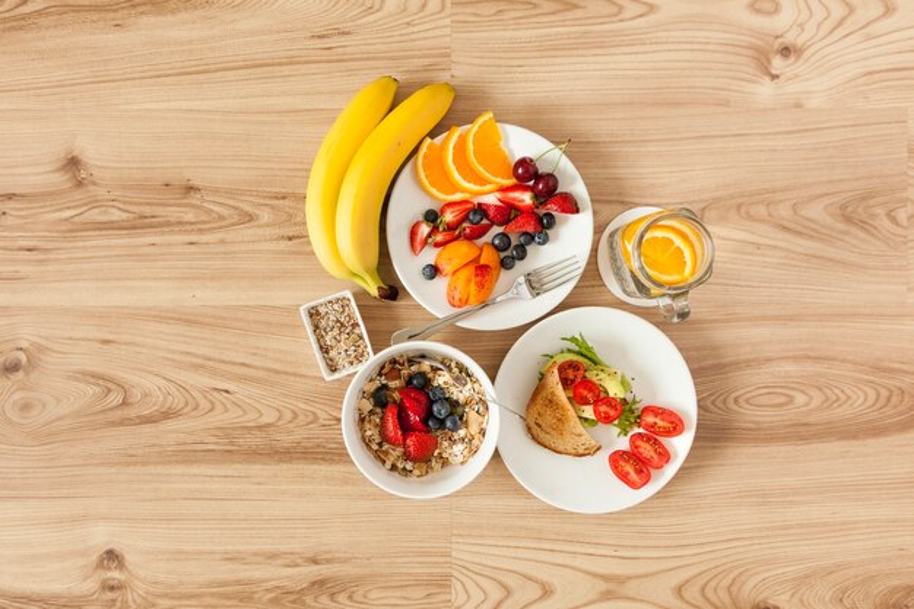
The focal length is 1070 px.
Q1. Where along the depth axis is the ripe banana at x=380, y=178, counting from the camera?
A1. It's roughly 102.9 cm from the lens.

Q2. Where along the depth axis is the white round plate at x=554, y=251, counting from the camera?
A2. It's roughly 104.6 cm from the lens.

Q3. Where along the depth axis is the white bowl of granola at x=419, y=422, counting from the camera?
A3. It's roughly 100.3 cm from the lens.

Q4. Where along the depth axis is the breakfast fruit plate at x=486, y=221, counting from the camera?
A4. It's roughly 103.6 cm from the lens.

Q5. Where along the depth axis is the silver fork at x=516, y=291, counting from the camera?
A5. It's roughly 103.0 cm from the lens.

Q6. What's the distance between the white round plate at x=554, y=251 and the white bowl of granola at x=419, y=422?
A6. approx 21.2 cm

